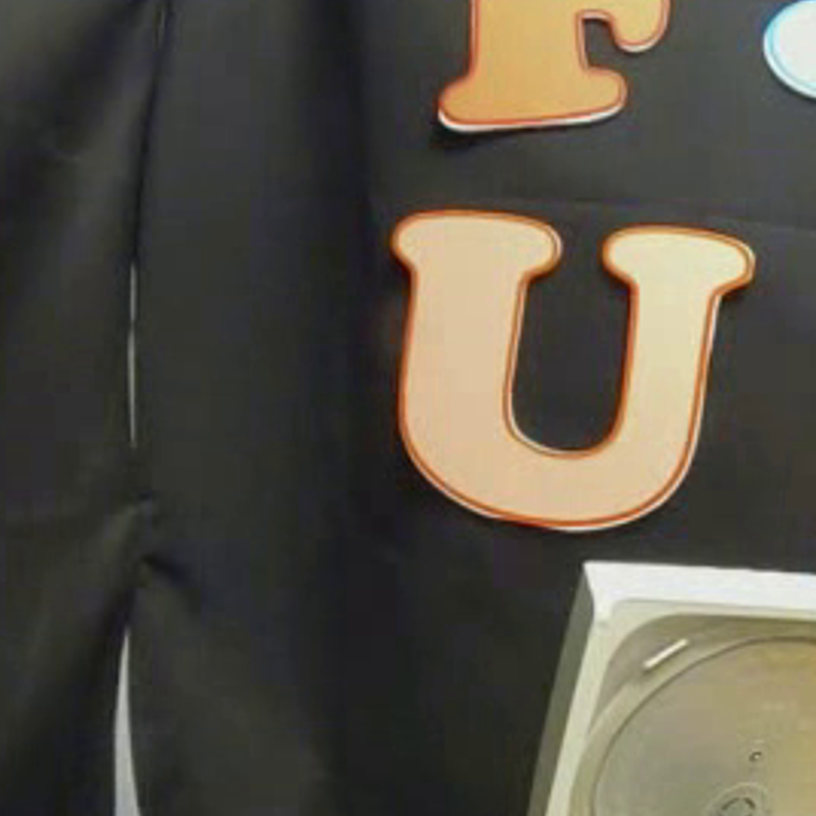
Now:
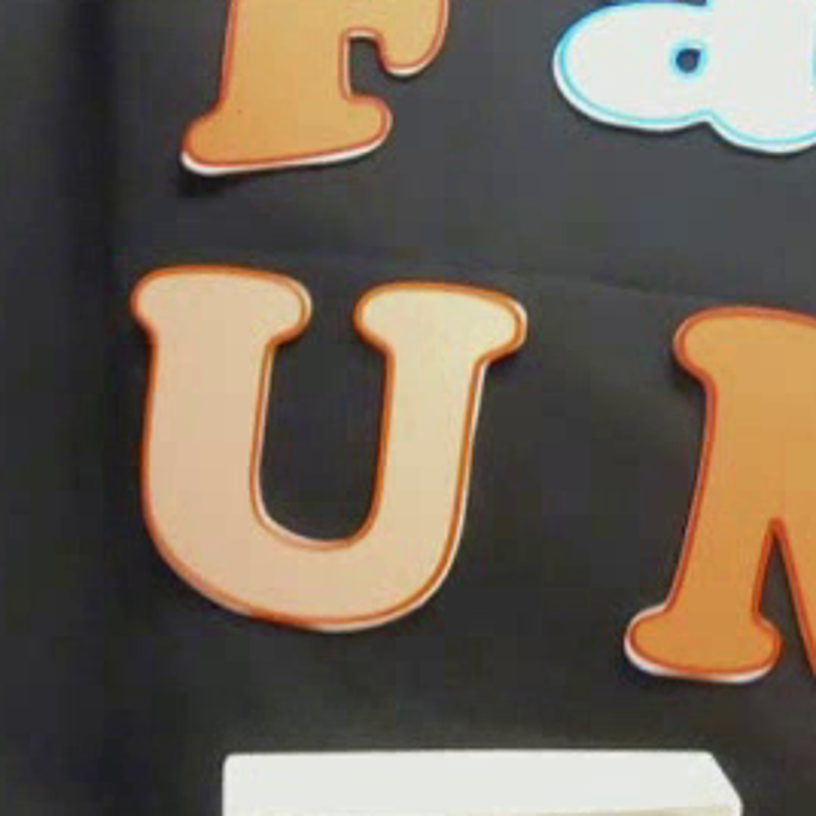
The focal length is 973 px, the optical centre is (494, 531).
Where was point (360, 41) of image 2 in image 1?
[593, 21]
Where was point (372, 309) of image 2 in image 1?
[618, 248]
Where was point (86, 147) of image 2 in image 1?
[337, 107]
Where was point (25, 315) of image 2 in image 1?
[275, 255]
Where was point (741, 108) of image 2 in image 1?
out of view
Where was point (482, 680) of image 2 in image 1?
hidden
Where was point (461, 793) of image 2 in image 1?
[776, 595]
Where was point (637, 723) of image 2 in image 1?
out of view
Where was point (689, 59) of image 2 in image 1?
out of view
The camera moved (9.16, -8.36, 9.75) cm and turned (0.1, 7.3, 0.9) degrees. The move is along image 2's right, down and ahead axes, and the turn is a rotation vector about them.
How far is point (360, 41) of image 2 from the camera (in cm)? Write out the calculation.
Match in image 1: (593, 21)
Lens distortion: too large to triangulate
Depth by eye ≈ 70.8 cm
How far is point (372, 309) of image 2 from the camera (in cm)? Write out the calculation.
Match in image 1: (618, 248)
Lens distortion: too large to triangulate
Depth by eye ≈ 71.8 cm
